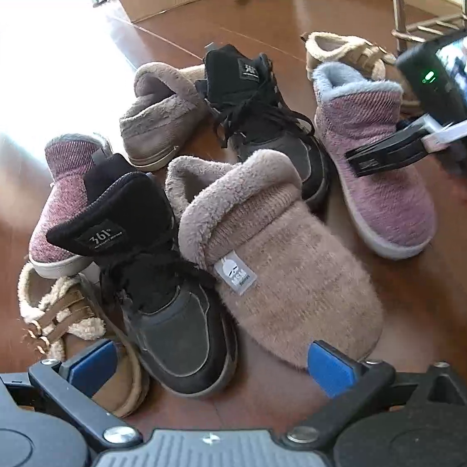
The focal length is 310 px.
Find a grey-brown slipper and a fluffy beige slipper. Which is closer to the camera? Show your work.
Grey-brown slipper: at (158, 115), depth ≈ 42.7 cm
Fluffy beige slipper: at (279, 266), depth ≈ 25.3 cm
Compare the depths: 25.3 < 42.7
Closer: fluffy beige slipper
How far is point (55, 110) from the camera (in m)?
0.780
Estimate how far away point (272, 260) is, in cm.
25.4
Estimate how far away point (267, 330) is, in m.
0.268
